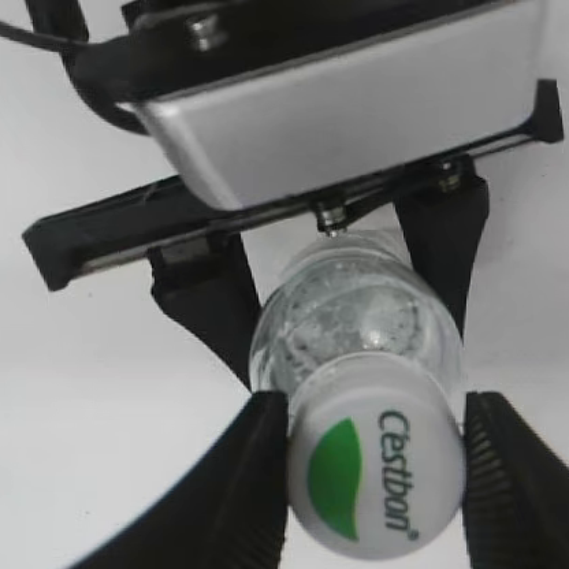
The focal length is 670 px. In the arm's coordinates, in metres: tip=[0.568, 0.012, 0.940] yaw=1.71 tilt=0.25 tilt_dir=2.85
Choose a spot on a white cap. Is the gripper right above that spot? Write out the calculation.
White cap: pixel (375, 472)
Where the gripper would land: (378, 444)
Offset right in the image ≈ -0.002 m
Offset up in the image ≈ 0.000 m
Image right, in the arm's axes = (cos(yaw), sin(yaw)) = (cos(1.71), sin(1.71)) = (-0.139, 0.990)
Image up, in the arm's axes = (-sin(yaw), cos(yaw)) = (-0.990, -0.139)
Move = offset right · image right + offset up · image up = -0.002 · (-0.139, 0.990) + 0.000 · (-0.990, -0.139) = (0.000, -0.002) m
New position = tip + move = (0.568, 0.012) + (0.000, -0.002) = (0.568, 0.010) m
Length of the move = √(0.000² + (-0.002)²) = 0.002 m
Lined up (within 0.02 m)? 0.002 < 0.02, so yes
